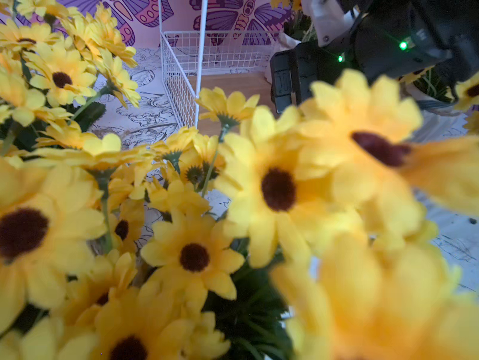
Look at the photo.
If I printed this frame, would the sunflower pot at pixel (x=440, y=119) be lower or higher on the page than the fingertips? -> The sunflower pot at pixel (x=440, y=119) is higher in the frame.
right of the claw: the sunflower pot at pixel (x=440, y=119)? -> Yes
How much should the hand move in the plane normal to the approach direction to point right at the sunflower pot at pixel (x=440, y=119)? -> The sideways and vertical offset from the gripper's axis to the sunflower pot at pixel (x=440, y=119) is 344 millimetres to the right and 23 millimetres up.
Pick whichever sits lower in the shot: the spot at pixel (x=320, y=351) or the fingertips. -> In the shot, the spot at pixel (x=320, y=351) appears lower than the fingertips.
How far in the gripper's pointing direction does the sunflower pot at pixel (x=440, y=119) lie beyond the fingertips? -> Counting only the direction the gripper points, the sunflower pot at pixel (x=440, y=119) is ahead of the jaw tips by 243 millimetres.
